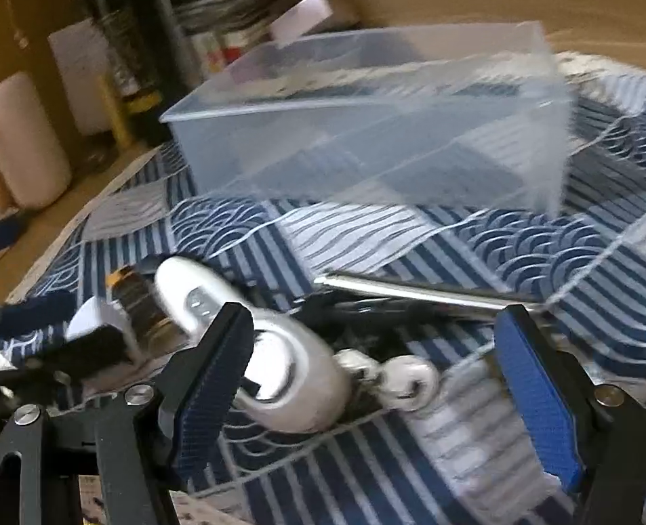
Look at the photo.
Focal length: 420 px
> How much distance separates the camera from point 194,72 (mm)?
The depth is 417 millimetres.
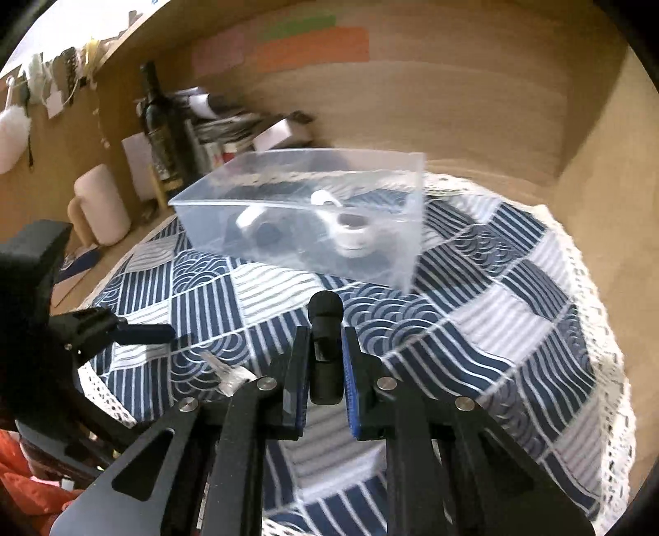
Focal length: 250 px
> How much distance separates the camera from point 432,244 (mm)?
The depth is 250 millimetres.
